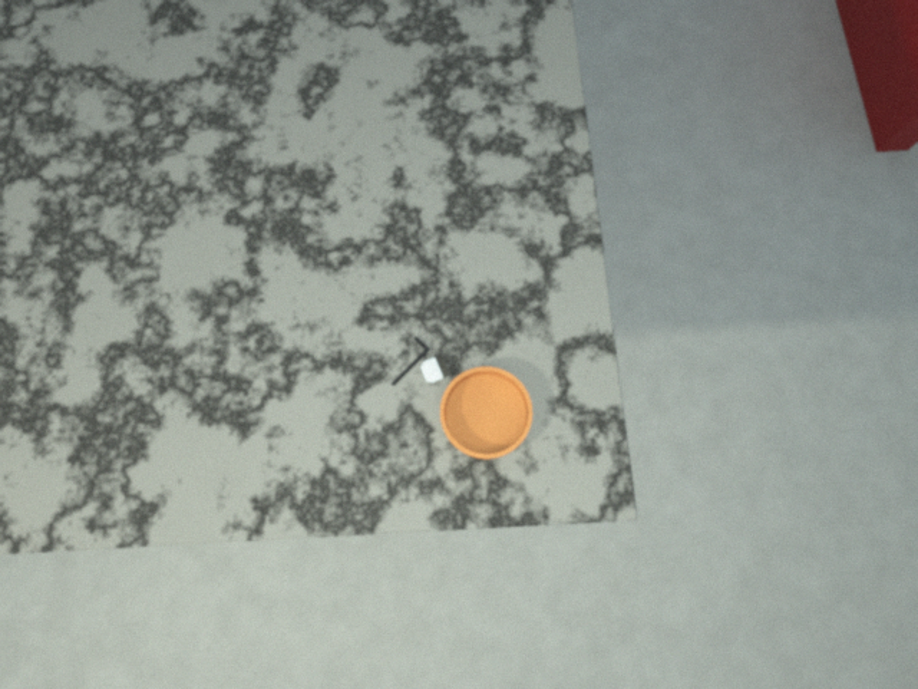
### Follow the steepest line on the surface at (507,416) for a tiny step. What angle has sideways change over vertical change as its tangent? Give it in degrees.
90 degrees

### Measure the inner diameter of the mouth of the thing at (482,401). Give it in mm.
90 millimetres

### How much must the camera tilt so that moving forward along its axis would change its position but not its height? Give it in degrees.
74 degrees

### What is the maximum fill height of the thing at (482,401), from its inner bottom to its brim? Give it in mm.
15 millimetres

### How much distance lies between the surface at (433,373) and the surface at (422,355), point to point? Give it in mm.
27 millimetres

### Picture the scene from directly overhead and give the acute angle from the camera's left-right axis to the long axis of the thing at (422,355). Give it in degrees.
47 degrees

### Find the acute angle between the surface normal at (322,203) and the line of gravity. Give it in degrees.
0 degrees

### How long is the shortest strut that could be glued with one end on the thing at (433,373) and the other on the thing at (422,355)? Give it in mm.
5 millimetres

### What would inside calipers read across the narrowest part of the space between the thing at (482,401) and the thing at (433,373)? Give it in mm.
11 millimetres

